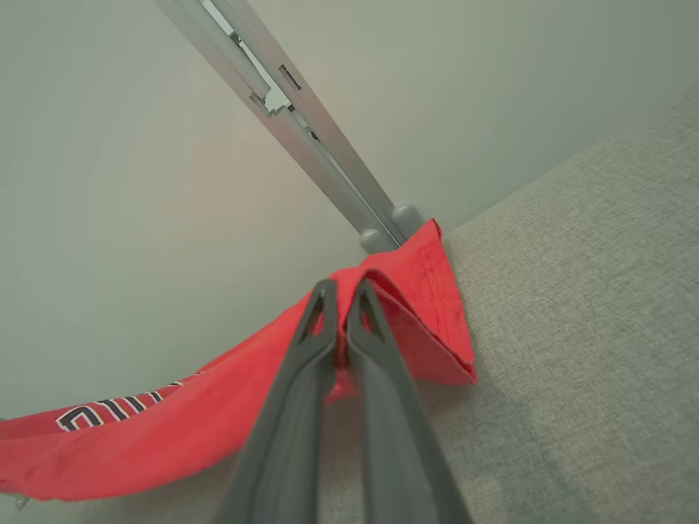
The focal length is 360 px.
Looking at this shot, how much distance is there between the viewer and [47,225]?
51.3 cm

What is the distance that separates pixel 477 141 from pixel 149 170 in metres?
0.472

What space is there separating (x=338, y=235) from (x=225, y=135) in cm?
22.9

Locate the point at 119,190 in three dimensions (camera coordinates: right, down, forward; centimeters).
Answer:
(-33.5, -10.4, 49.6)

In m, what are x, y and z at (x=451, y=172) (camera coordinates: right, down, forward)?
(0.154, -0.136, 0.555)

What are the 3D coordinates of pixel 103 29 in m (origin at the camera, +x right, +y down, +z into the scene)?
(-0.284, -0.269, 0.384)

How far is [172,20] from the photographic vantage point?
391mm

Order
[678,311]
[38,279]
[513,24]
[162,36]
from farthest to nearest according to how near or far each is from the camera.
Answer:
[38,279]
[513,24]
[162,36]
[678,311]

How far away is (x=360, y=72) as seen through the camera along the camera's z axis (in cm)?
45.6

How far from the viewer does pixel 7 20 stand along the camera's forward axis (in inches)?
14.27

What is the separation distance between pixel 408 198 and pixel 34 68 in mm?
524

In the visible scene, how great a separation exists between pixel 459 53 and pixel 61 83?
49.9 centimetres

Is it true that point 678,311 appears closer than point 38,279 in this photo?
Yes

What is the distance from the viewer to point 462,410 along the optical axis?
0.199 meters

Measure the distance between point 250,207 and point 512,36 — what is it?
16.46 inches

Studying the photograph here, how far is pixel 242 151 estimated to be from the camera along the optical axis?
1.606 feet

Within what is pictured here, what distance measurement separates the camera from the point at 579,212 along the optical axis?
25.2cm

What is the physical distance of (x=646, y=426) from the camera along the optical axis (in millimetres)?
152

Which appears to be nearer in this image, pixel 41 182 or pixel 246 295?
pixel 41 182

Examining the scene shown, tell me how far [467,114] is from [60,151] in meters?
0.560

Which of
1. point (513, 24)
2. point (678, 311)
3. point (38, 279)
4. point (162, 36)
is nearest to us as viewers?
point (678, 311)

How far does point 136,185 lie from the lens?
0.496 meters

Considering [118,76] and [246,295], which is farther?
[246,295]
